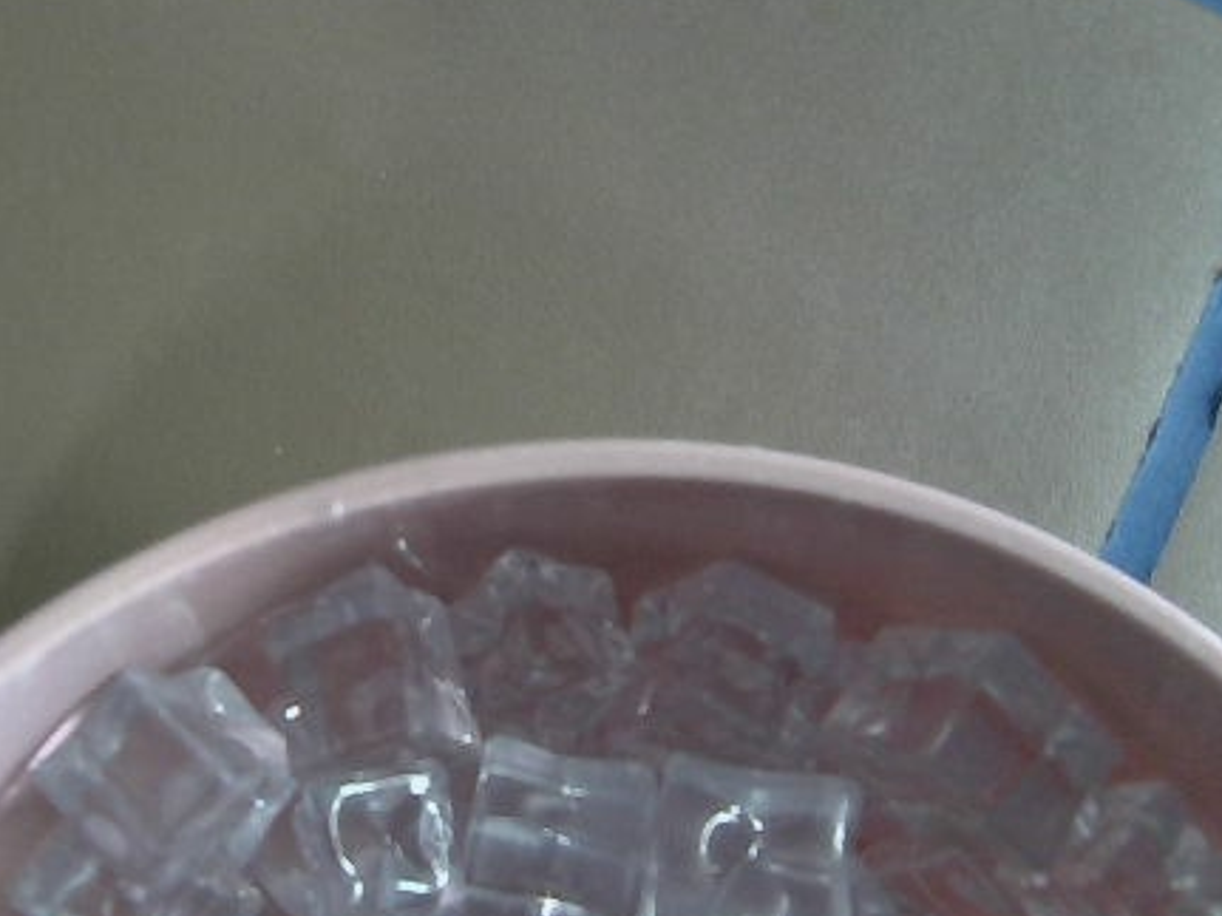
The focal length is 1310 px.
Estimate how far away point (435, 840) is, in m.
0.174
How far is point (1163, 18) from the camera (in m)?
0.228
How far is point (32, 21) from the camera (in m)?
0.219
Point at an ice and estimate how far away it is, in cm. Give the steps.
Position in the image: (559, 826)
Endpoints: (469, 835), (646, 860)
Apparent size = sqrt((646 - 469)^2 + (860 - 835)^2) = 179 px
Actual size ≈ 2.3 cm
Depth = focal length * actual size / apparent size = 1310 * 2.3 / 179 = 16.8 cm
